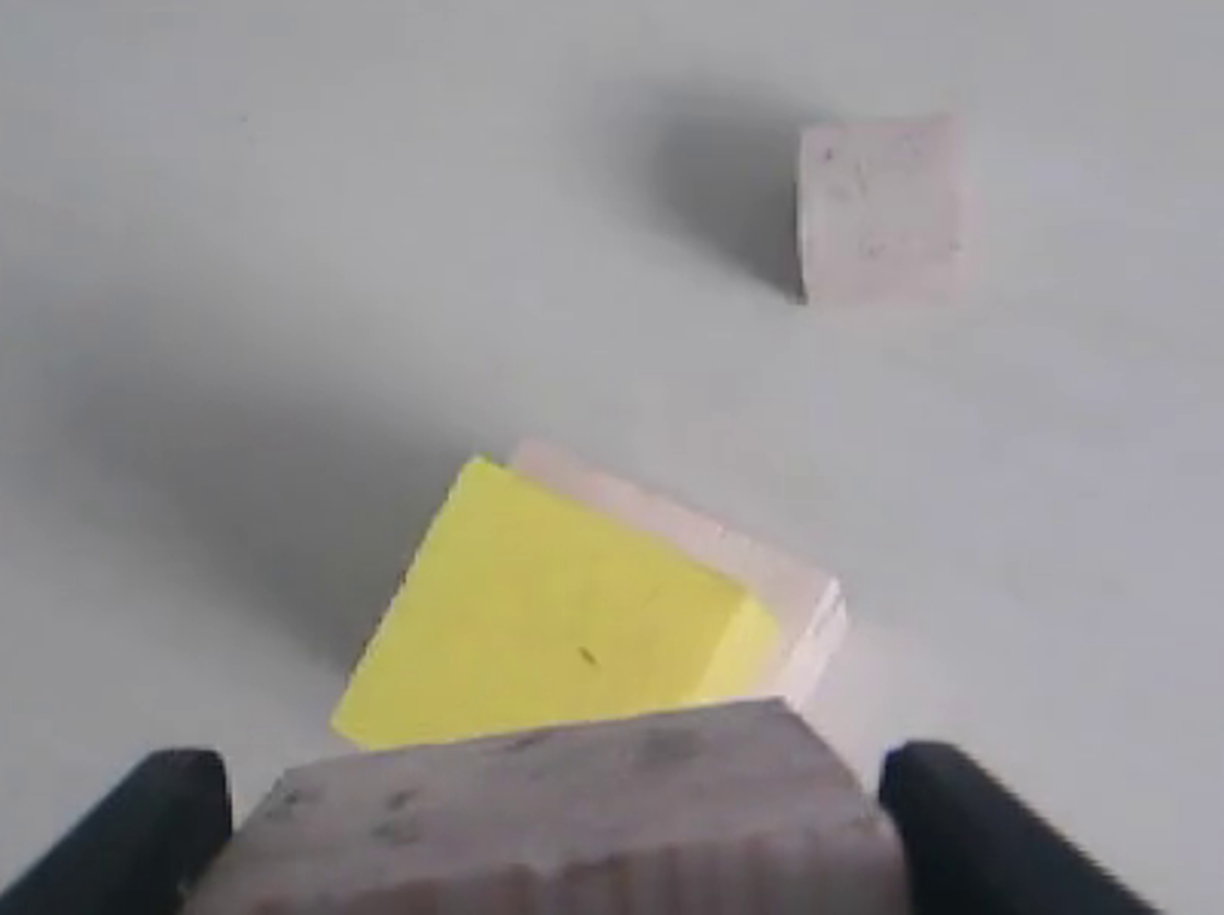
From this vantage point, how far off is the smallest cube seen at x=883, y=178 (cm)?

38.9 cm

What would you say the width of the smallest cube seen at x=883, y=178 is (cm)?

4.0 cm

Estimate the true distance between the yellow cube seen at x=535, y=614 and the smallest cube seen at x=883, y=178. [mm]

173 mm

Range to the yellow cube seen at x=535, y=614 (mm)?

281 mm

